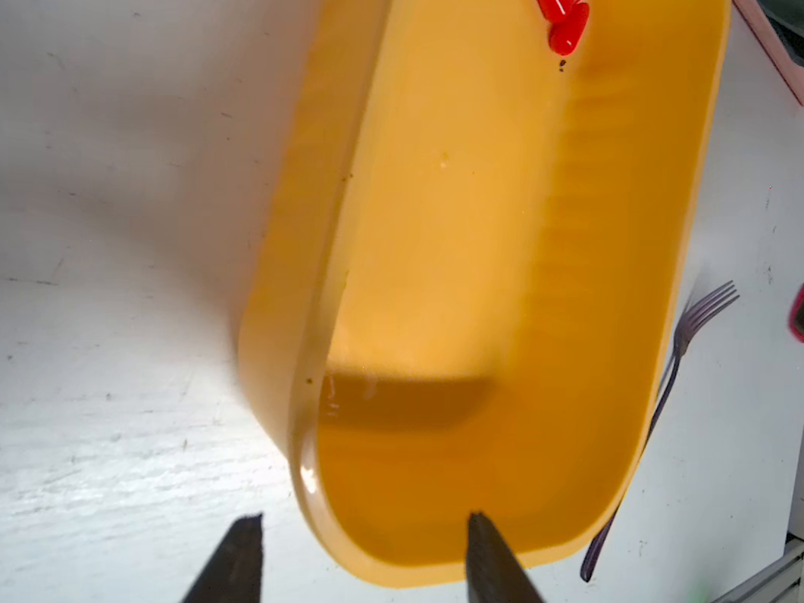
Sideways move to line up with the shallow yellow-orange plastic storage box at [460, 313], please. 41 mm right
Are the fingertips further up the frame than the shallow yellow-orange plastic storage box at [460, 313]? no
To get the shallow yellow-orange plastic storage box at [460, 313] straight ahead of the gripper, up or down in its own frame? down
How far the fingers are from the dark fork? roughly 380 mm
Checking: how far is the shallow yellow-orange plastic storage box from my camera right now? roughly 219 mm
